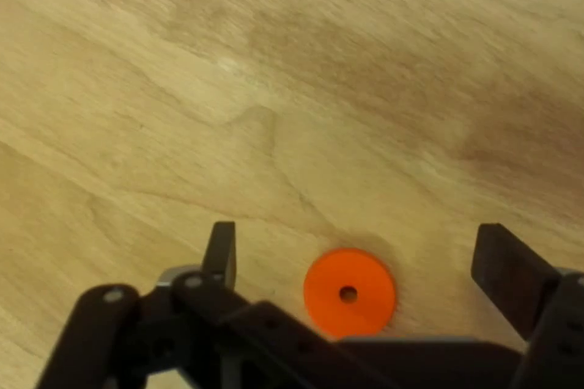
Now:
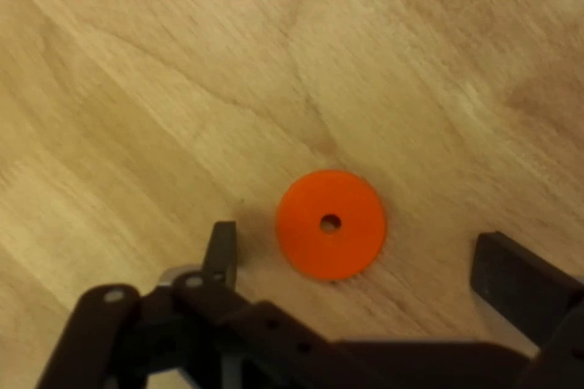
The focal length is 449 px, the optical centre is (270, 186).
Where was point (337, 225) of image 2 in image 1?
[355, 293]
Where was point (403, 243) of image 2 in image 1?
[416, 293]
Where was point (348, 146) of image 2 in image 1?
[345, 226]
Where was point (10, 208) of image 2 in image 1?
hidden
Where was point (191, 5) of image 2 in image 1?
[193, 153]
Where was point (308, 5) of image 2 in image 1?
[281, 128]
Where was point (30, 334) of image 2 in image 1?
out of view
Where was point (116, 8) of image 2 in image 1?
[139, 172]
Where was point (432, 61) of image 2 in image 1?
[390, 142]
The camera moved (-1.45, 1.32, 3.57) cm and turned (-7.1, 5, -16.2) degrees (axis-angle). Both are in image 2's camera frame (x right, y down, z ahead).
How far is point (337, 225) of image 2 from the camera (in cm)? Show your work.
In image 1: (355, 293)
Lens distortion: small
With the camera's turn undone = (355, 293) rotated by (7.1, -5, 16.2) degrees = (290, 249)
Parallax in x = 290 − 337 = -47 px
Pixels from centre = 290 − 270 = 20 px
Depth = (focal length × move right − pixels from centre × move ahead) / parallax = (449 × (-1.45) − 20 × 3.57) / (-47) = (-651.05 − 71.4) / (-47) = -722.45 / (-47) = 15.4 cm
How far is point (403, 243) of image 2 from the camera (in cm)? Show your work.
In image 1: (416, 293)
Lens distortion: small
With the camera's turn undone = (416, 293) rotated by (7.1, -5, 16.2) degrees = (345, 264)
Parallax in x = 345 − 403 = -58 px
Pixels from centre = 345 − 270 = 75 px
Depth = (focal length × move right − pixels from centre × move ahead) / parallax = (449 × (-1.45) − 75 × 3.57) / (-58) = (-651.05 − 267.75) / (-58) = -918.8 / (-58) = 15.8 cm
